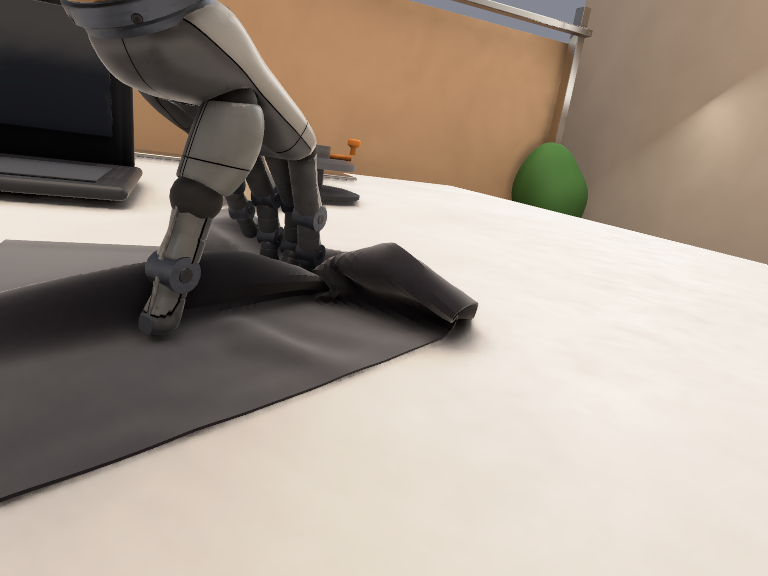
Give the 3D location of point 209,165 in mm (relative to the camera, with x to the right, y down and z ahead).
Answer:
(-75, -52, 213)

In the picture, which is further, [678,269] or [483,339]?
[678,269]

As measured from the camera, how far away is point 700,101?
1883 millimetres

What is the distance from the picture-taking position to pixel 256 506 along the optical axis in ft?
0.443

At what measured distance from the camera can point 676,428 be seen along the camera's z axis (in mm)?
213

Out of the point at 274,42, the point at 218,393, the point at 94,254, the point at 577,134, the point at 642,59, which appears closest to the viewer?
the point at 218,393

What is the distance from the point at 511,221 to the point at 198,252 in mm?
771

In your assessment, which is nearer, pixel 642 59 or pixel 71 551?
pixel 71 551

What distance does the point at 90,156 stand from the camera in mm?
677

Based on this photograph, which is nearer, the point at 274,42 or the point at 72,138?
the point at 72,138

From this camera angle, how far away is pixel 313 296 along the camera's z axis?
12.04 inches

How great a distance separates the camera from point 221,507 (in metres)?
0.133

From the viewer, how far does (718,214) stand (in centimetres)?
181.0

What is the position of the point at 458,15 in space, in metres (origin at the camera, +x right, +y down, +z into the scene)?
(0.277, -1.013, 1.853)

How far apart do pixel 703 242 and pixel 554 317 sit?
1.861 m

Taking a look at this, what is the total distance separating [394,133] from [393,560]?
1895 millimetres

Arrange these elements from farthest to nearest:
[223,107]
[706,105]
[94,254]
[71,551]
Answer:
[706,105]
[94,254]
[223,107]
[71,551]

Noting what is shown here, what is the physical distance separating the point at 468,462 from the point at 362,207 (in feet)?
2.202

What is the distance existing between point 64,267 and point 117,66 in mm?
154

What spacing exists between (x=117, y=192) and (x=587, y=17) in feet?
6.832

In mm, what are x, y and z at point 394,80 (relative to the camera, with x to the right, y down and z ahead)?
(39, -766, 1840)

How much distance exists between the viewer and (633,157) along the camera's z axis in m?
2.155

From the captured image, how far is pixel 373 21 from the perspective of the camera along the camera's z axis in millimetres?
1751
